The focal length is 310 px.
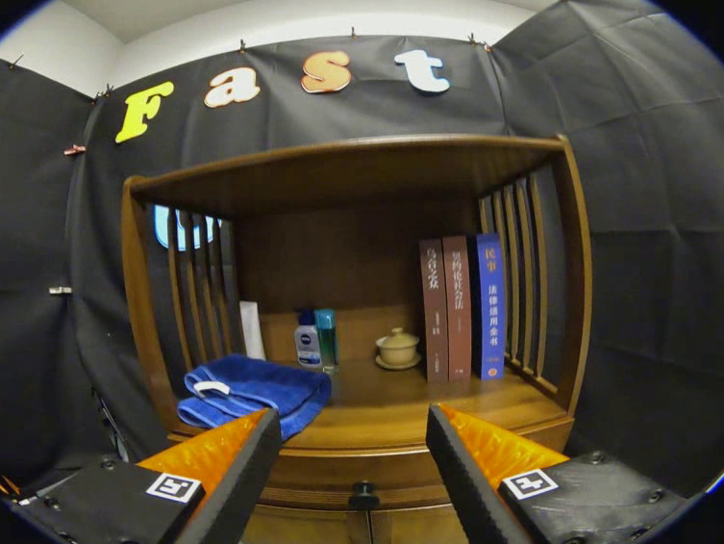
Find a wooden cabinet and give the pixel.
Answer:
(347, 538)

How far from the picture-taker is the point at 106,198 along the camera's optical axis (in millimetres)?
917

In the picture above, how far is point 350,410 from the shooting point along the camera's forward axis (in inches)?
16.01

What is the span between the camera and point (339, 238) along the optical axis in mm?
646

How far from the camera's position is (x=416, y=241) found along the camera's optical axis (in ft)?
2.087

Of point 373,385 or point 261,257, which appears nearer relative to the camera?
point 373,385

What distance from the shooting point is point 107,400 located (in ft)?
2.926

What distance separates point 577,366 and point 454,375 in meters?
0.229

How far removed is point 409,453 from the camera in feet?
0.952

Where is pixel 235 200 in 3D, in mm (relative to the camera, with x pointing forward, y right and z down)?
(461, -201, -131)

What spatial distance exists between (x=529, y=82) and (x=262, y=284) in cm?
126.2

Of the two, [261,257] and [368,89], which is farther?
[368,89]

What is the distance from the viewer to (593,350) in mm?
732

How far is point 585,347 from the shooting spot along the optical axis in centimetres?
28.0

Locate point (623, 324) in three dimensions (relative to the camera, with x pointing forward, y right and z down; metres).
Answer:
(0.643, 0.738, 0.161)

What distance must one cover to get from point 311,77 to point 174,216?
942mm

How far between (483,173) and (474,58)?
112.1cm

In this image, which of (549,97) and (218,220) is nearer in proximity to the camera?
(218,220)
